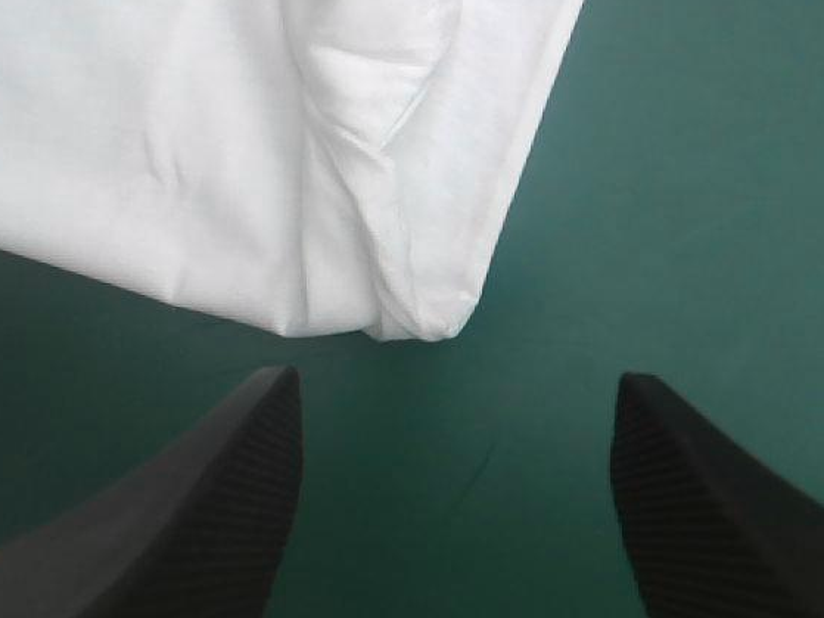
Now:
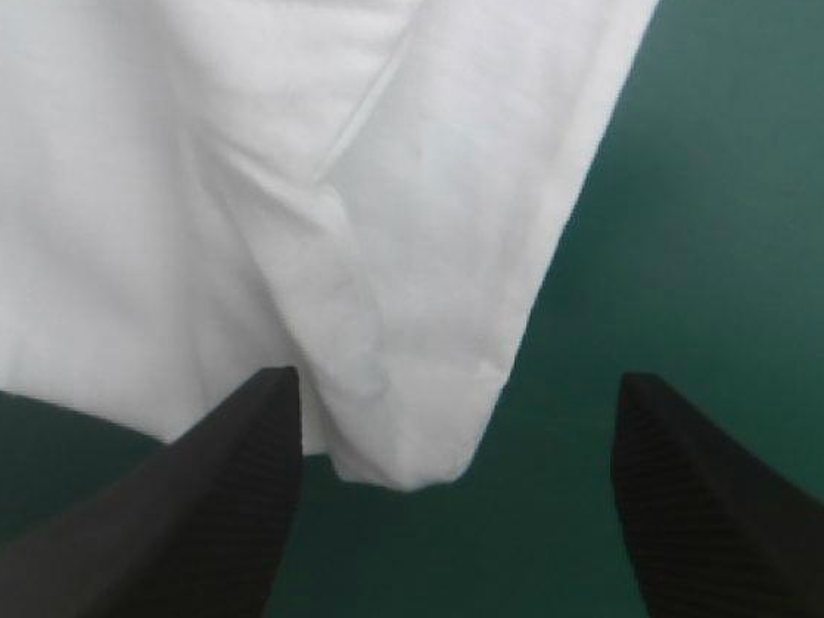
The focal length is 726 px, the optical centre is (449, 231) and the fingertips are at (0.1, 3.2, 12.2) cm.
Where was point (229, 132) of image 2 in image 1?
[342, 118]
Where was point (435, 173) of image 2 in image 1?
[436, 176]
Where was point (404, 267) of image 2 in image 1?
[418, 233]
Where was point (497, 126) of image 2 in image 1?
[470, 148]
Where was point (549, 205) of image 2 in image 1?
[499, 194]
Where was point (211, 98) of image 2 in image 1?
[335, 102]
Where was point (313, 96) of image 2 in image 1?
[385, 102]
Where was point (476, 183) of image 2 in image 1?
[459, 181]
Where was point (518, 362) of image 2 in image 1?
[484, 289]
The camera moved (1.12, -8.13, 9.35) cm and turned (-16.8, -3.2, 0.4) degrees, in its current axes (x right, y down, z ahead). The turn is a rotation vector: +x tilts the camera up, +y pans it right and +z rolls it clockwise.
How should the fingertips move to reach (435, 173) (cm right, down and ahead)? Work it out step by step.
In image 1: (436, 176)
Lens distortion: small
Without the rotation = (436, 176) rotated by (16.8, 3.2, -0.4) degrees = (476, -50)
Disparity in y = -50 - 173 = -223 px
Pixels from centre = -50 - 231 = -281 px
Depth = (focal length · move down - pixels from centre · move ahead) / disparity = (726 · (-8.13) - (-281) · 9.35) / (-223) = (-5902.38 - (-2627.35)) / (-223) = -3275.03 / (-223) = 14.7 cm
Right of the camera = (x - centre x) · depth / focal length = (435 - 449) · 14.7 / 726 = -0.3 cm
Down from the camera = (y - centre y) · depth / focal length = (173 - 231) · 14.7 / 726 = -1.2 cm
Offset = (right, down, depth) - fingertips = (-0.3, -1.2, 14.7) - (0.1, 3.2, 12.2) = (-0.4, -4.4, 2.5) cm
Would the fingertips close on that exact spot? no
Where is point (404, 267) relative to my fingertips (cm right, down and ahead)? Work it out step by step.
In image 1: (418, 233)
Lens distortion: small
Without the rotation = (418, 233) rotated by (16.8, 3.2, -0.4) degrees = (458, 14)
Disparity in y = 14 - 267 = -253 px
Pixels from centre = 14 - 231 = -217 px
Depth = (focal length · move down - pixels from centre · move ahead) / disparity = (726 · (-8.13) - (-217) · 9.35) / (-253) = (-5902.38 - (-2028.95)) / (-253) = -3873.43 / (-253) = 15.3 cm
Right of the camera = (x - centre x) · depth / focal length = (404 - 449) · 15.3 / 726 = -0.9 cm
Down from the camera = (y - centre y) · depth / focal length = (267 - 231) · 15.3 / 726 = 0.8 cm
Offset = (right, down, depth) - fingertips = (-0.9, 0.8, 15.3) - (0.1, 3.2, 12.2) = (-1.0, -2.4, 3.1) cm
Would the fingertips close on that exact spot? no
